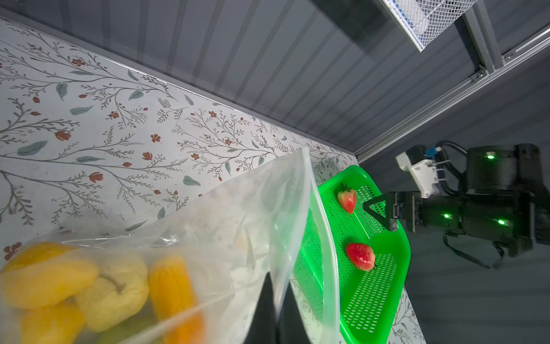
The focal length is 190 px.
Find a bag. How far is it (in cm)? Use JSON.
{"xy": [169, 282], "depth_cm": 20.8}
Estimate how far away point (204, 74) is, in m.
0.475
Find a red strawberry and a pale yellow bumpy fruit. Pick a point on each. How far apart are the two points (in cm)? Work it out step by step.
Red strawberry: pixel (359, 252), depth: about 48.5 cm
Pale yellow bumpy fruit: pixel (113, 299), depth: about 19.3 cm
Offset in the image plane: about 38.2 cm
Depth offset = 48.5 - 19.3 = 29.2 cm
Distance = sqrt(offset in the image plane^2 + depth offset^2) = sqrt(38.2^2 + 29.2^2) = 48.1 cm
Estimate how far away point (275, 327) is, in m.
0.064
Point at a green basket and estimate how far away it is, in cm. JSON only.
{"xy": [371, 290], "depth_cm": 43.5}
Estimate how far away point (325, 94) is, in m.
0.572
